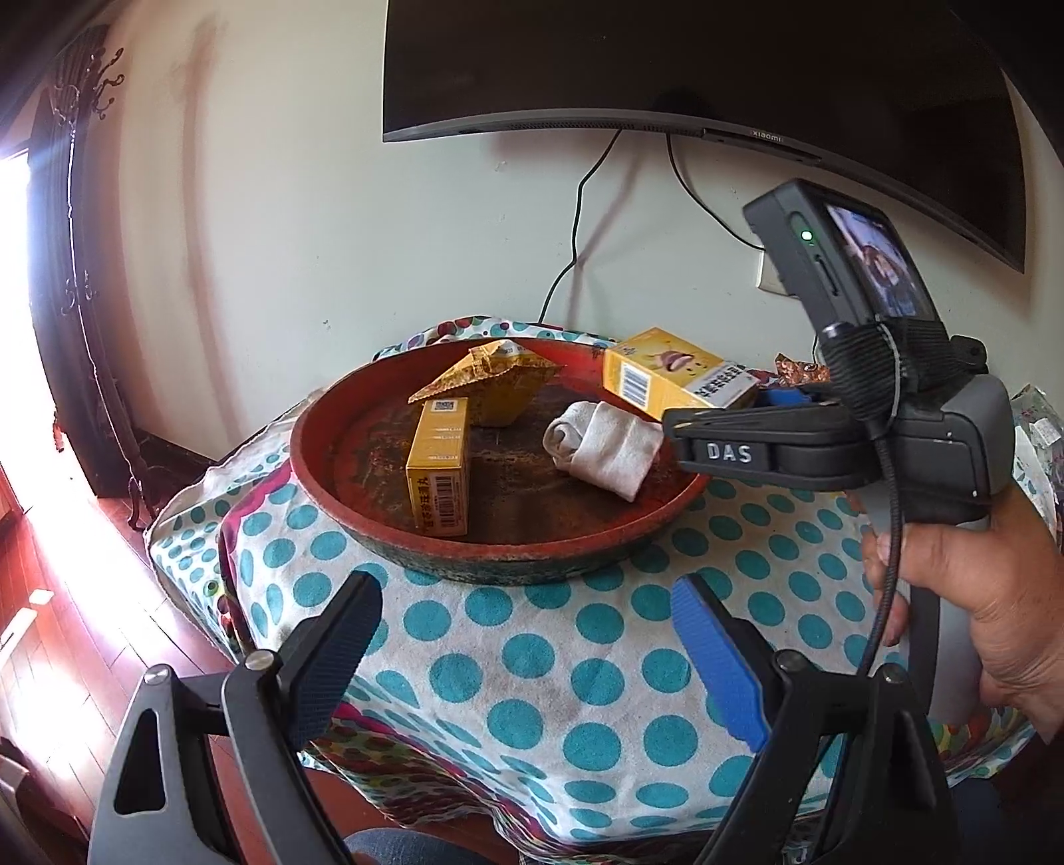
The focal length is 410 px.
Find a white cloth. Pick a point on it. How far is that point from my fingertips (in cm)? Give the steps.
Where the fingertips would meet: pixel (525, 566), depth ≈ 13.1 cm
White cloth: pixel (604, 446), depth ≈ 26.7 cm
Ahead = object depth - fingertip depth = 26.7 - 13.1 = 13.6 cm
Right of the fingertips ≈ 5.2 cm
Down from the fingertips ≈ -4.3 cm
Distance = √(ahead² + right² + down²) = √(13.6² + 5.2² + (-4.3)²) = 15.2 cm
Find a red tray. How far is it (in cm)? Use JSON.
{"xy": [540, 523], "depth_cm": 25.5}
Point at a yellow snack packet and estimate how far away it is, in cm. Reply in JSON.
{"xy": [500, 376], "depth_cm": 30.1}
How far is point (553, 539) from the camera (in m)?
0.243
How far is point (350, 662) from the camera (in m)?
0.085
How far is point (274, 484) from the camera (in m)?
0.280
